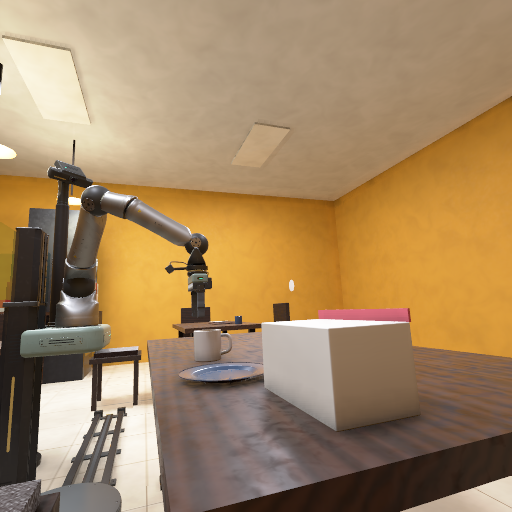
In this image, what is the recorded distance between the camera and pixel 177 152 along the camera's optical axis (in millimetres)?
5228

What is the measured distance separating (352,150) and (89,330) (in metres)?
5.285

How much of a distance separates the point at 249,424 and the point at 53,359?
202.91 inches

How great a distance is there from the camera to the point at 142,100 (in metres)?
3.912

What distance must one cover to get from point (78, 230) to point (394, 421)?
106.5 cm

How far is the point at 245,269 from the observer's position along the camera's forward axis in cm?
695.6

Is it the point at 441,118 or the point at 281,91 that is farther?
the point at 441,118

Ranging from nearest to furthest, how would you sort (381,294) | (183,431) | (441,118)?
(183,431) → (441,118) → (381,294)

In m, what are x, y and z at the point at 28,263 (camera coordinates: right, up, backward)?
(-0.820, -0.027, -1.144)

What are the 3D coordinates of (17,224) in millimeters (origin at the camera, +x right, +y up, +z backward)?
(-4270, 564, -5680)

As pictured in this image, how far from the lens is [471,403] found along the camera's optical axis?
19.31 inches

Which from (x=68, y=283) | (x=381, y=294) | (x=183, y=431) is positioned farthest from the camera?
(x=381, y=294)

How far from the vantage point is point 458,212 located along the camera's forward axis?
484.8cm

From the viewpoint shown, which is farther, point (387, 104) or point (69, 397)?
point (387, 104)

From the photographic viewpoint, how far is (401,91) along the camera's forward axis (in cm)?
397.0

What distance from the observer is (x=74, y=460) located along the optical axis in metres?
1.949

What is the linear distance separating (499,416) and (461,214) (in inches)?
206.60

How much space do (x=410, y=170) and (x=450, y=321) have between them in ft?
8.841

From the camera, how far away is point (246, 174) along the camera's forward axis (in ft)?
20.378

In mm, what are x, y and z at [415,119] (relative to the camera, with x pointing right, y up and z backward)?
(2311, 1978, -4598)

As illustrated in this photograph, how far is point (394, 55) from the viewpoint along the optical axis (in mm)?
3385

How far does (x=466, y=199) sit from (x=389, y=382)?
5306 mm

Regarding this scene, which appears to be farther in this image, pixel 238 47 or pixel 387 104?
pixel 387 104
